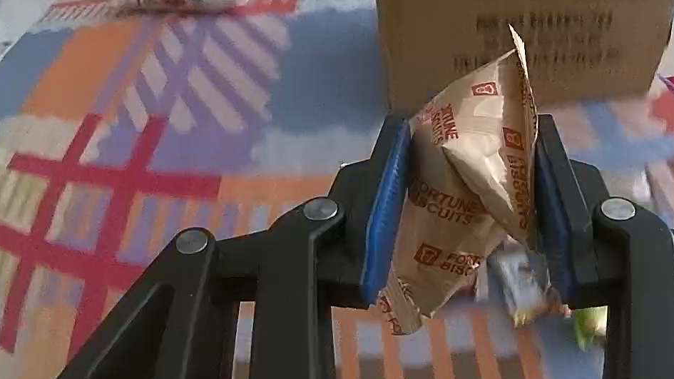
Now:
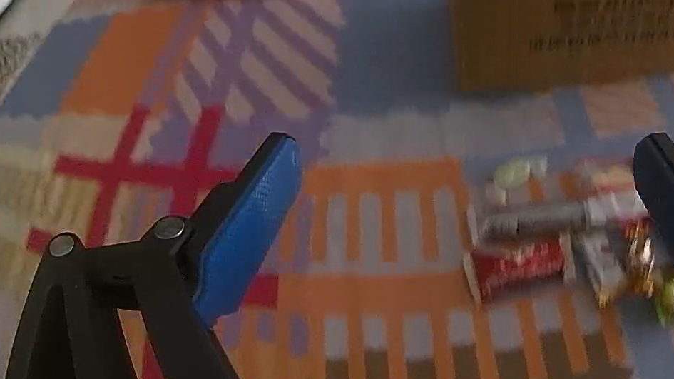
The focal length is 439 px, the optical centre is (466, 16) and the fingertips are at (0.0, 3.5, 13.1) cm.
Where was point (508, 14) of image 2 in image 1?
[431, 29]
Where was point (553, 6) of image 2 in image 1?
[476, 23]
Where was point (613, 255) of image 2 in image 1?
[531, 274]
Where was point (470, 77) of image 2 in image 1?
[396, 95]
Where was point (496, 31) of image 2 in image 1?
[419, 46]
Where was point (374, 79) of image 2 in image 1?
[310, 98]
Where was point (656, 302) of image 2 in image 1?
[575, 325]
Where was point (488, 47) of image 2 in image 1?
[412, 63]
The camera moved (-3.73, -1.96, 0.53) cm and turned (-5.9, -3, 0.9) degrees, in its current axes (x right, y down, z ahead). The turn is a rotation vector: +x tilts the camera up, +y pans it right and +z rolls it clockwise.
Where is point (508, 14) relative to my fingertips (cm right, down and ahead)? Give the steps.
Same point in image 1: (431, 29)
Lens distortion: small
Without the rotation = (431, 29) rotated by (5.9, 3, -0.9) degrees = (454, -16)
Shift in x = 454 - 508 = -54 px
Pixels from centre = 454 - 466 = -12 px
Depth = (focal length × move right - pixels from centre × move ahead) / shift = (439 × (-3.73) - (-12) × 0.53) / (-54) = (-1637.47 - (-6.36)) / (-54) = -1631.11 / (-54) = 30.2 cm
Right of the camera = (x - centre x) × depth / focal length = (508 - 466) × 30.2 / 439 = 2.9 cm
Down from the camera = (y - centre y) × depth / focal length = (14 - 16) × 30.2 / 439 = -0.1 cm
From the fingertips = (right, down, depth) - fingertips = (2.9, -0.1, 30.2) - (0.0, 3.5, 13.1) = (2.9, -3.6, 17.1) cm
Would closing now pinch that exact spot? no
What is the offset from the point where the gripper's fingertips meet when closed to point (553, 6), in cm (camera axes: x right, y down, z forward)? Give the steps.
Same point in image 1: (476, 23)
Lens distortion: small
Without the rotation = (476, 23) rotated by (5.9, 3, -0.9) degrees = (499, -23)
Shift in x = 499 - 553 = -54 px
Pixels from centre = 499 - 466 = 33 px
Depth = (focal length × move right - pixels from centre × move ahead) / shift = (439 × (-3.73) - 33 × 0.53) / (-54) = (-1637.47 - 17.49) / (-54) = -1654.96 / (-54) = 30.6 cm
Right of the camera = (x - centre x) × depth / focal length = (553 - 466) × 30.6 / 439 = 6.1 cm
Down from the camera = (y - centre y) × depth / focal length = (6 - 16) × 30.6 / 439 = -0.7 cm
From the fingertips = (right, down, depth) - fingertips = (6.1, -0.7, 30.6) - (0.0, 3.5, 13.1) = (6.1, -4.2, 17.5) cm
Would closing now pinch that exact spot? no
